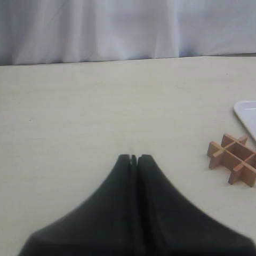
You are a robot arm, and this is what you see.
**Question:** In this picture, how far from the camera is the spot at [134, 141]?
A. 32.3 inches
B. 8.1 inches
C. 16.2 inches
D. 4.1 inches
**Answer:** C

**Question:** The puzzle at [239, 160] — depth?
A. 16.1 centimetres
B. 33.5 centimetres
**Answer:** B

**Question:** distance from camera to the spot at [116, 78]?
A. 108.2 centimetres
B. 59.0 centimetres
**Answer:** B

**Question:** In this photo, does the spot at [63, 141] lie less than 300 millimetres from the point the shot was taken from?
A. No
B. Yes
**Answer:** A

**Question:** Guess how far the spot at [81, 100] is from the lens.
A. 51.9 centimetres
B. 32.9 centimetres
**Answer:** A

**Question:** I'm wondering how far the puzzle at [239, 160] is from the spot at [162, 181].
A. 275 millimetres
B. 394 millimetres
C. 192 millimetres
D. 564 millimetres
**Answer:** A

